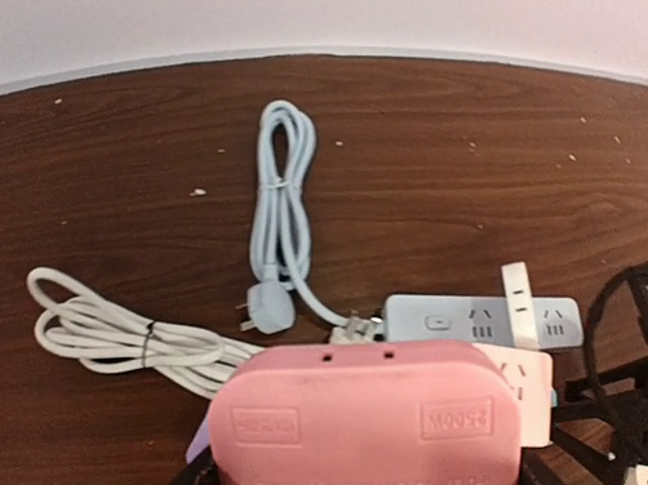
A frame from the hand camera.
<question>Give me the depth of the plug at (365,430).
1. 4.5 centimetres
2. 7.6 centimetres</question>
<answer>2</answer>
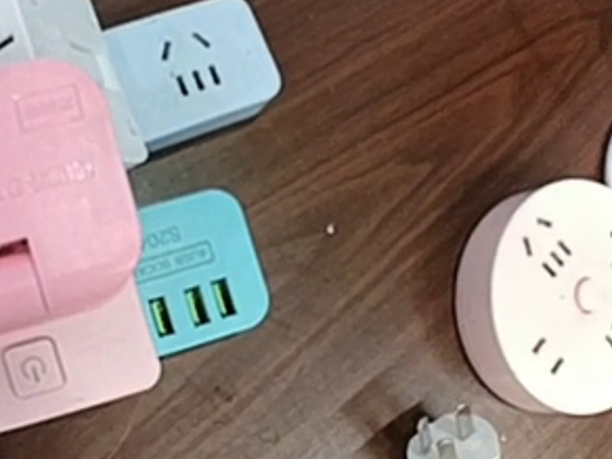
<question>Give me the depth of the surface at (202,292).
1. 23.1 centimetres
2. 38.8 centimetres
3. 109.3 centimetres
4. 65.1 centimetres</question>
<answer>1</answer>
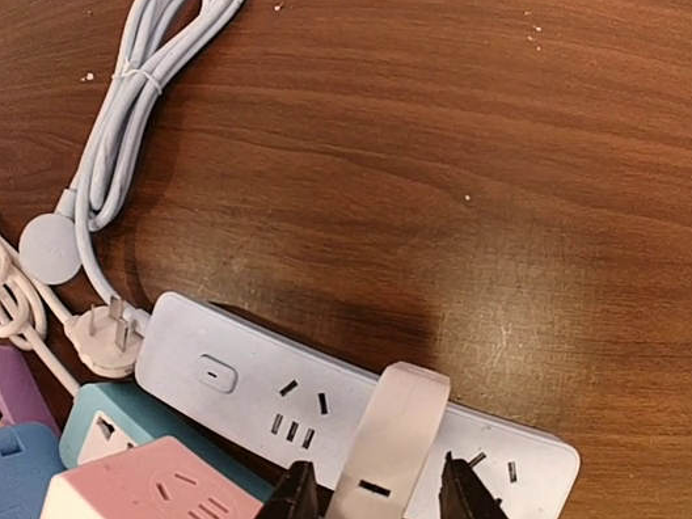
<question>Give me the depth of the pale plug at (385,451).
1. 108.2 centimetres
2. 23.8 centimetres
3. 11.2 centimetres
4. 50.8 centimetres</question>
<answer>3</answer>
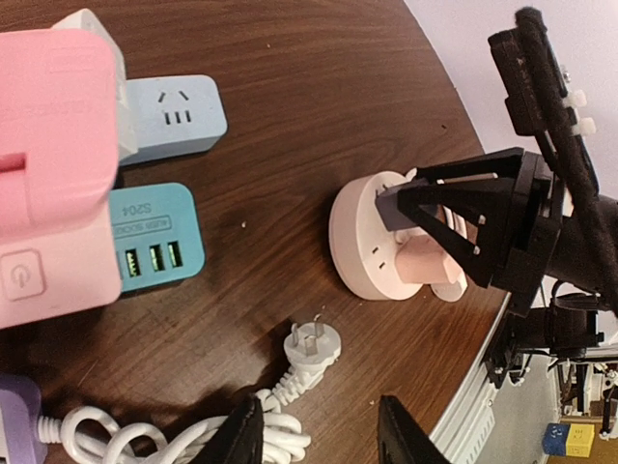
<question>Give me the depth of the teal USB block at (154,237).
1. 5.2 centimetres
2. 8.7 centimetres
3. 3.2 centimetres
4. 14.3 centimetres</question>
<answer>4</answer>
